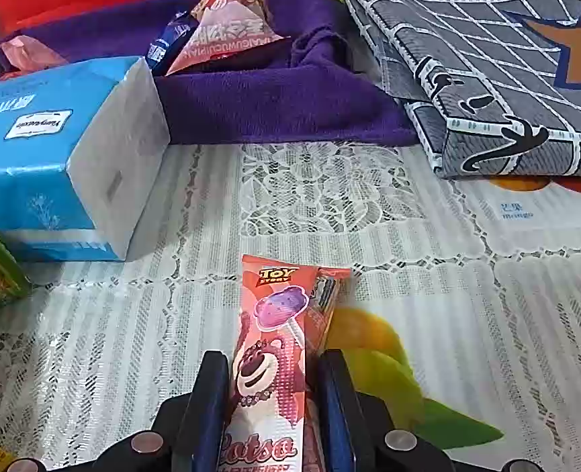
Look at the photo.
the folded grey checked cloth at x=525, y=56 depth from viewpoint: 9.7 inches
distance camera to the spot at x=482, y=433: 4.2 inches
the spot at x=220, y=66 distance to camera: 9.5 inches
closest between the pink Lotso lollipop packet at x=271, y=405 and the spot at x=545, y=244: the pink Lotso lollipop packet at x=271, y=405
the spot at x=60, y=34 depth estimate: 13.5 inches
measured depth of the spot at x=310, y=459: 3.4 inches
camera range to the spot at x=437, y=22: 9.9 inches
